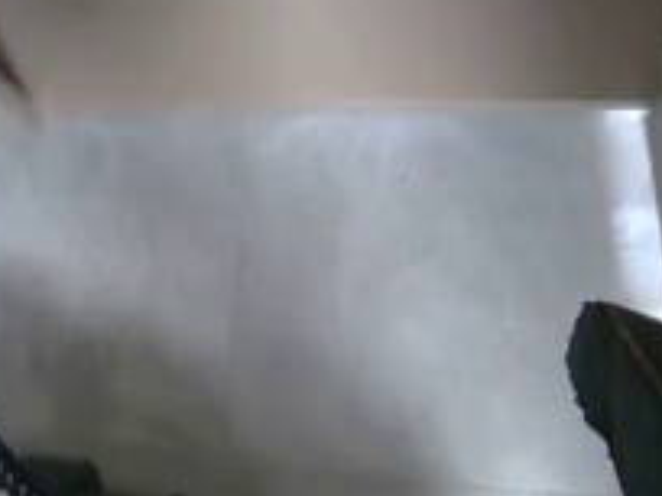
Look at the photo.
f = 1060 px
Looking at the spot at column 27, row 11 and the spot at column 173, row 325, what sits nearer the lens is the spot at column 27, row 11.
